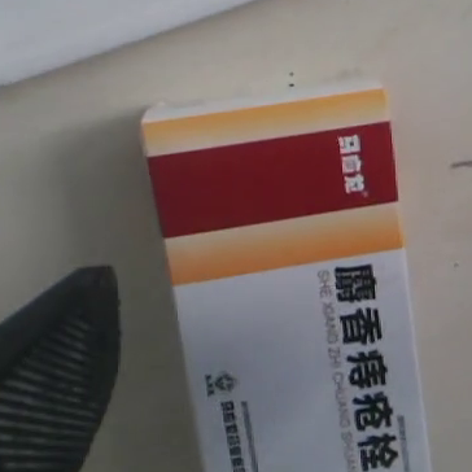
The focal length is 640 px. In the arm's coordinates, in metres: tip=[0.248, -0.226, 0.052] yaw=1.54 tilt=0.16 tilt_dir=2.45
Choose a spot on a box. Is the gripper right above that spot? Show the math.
Box: pixel (276, 191)
Where the gripper would land: (305, 245)
Error right in the image ≈ -0.006 m
Error up in the image ≈ 0.014 m
Image right, in the arm's axes = (cos(yaw), sin(yaw)) = (cos(1.54), sin(1.54)) = (0.031, 1.000)
Image up, in the arm's axes = (-sin(yaw), cos(yaw)) = (-1.000, 0.031)
Move = error right × image right + error up × image up = -0.006 × (0.031, 1.000) + 0.014 × (-1.000, 0.031) = (-0.014, -0.006) m
New position = tip + move = (0.248, -0.226) + (-0.014, -0.006) = (0.234, -0.232) m
Length of the move = √((-0.014)² + (-0.006)²) = 0.015 m
Lined up (within 0.02 m)? 0.015 < 0.02, so yes
